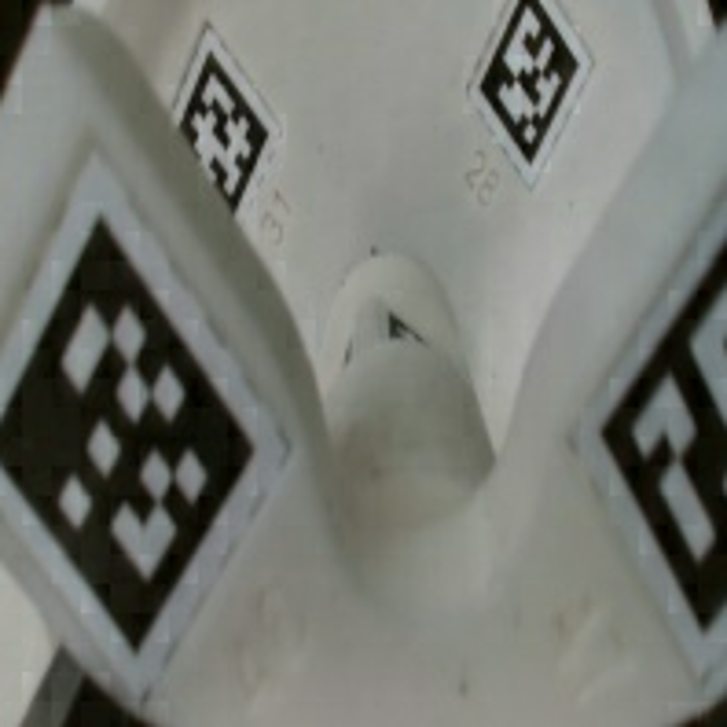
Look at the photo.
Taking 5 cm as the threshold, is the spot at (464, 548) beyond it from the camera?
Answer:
Yes.
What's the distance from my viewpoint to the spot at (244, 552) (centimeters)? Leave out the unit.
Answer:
6.5
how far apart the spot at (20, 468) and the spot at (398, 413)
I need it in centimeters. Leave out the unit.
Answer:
4.8
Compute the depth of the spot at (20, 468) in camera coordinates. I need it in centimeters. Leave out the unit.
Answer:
6.3
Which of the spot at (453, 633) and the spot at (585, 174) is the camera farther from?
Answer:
spot at (585, 174)
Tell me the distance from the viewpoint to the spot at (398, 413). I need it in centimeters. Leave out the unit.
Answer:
8.6
